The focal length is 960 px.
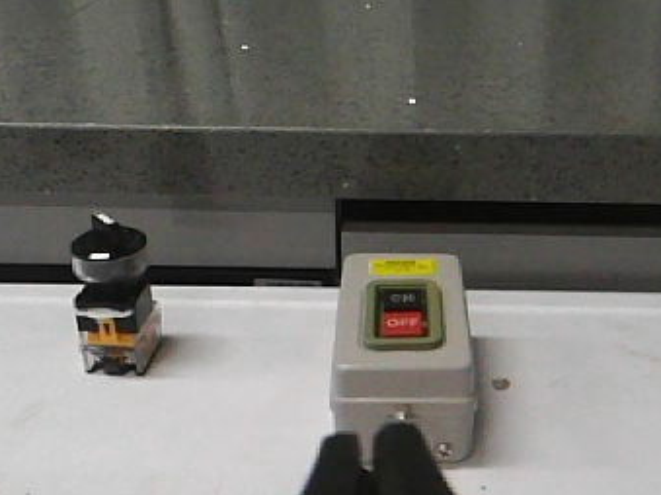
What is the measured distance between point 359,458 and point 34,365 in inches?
15.90

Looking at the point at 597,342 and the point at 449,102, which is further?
the point at 449,102

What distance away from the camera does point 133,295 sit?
0.449 metres

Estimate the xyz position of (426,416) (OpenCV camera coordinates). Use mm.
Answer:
(38, 68, 385)

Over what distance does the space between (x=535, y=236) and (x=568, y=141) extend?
0.064 meters

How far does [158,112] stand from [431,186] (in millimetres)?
152

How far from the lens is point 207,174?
1.660ft

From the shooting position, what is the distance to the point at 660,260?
0.520 meters

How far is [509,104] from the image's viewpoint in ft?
1.715

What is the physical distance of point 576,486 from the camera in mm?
386

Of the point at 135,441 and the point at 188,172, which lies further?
the point at 188,172

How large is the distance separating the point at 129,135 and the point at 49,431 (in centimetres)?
15.7

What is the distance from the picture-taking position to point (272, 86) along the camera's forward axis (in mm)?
561

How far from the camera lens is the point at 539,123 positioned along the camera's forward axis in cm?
49.1

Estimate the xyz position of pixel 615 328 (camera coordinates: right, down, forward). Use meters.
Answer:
(0.147, 0.042, 0.492)

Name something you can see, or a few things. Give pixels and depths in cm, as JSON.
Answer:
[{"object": "grey box", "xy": [406, 361], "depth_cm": 38.0}]

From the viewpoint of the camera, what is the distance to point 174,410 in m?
0.440

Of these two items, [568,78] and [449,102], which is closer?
[449,102]
